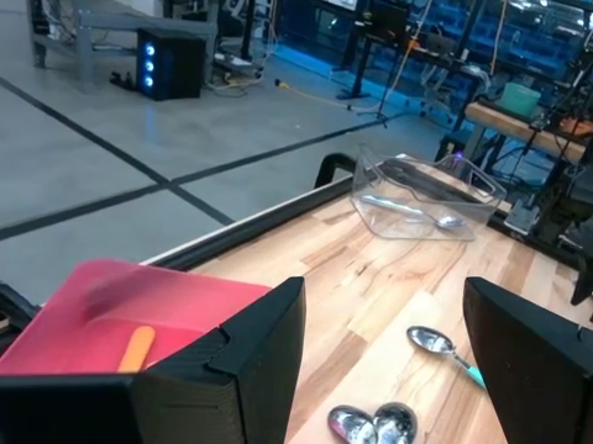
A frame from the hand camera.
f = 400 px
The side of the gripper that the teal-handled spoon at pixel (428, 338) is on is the right.
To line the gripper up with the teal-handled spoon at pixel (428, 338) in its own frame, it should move 8.7 centimeters to the right and 24.5 centimeters down.
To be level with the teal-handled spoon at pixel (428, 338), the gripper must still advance 32.2 centimeters.
